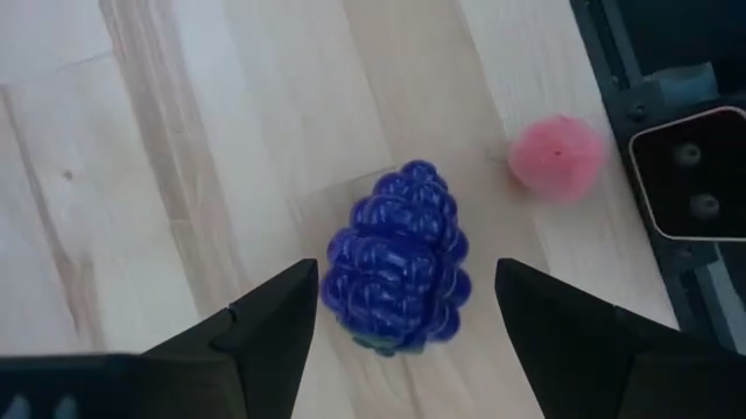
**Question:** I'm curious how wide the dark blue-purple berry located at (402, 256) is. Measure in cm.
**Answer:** about 5.1 cm

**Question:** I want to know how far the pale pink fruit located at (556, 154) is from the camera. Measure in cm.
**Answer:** about 12.9 cm

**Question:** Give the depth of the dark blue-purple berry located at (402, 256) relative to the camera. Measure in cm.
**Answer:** about 11.1 cm

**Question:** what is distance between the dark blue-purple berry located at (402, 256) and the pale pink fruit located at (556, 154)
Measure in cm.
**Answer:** about 6.6 cm

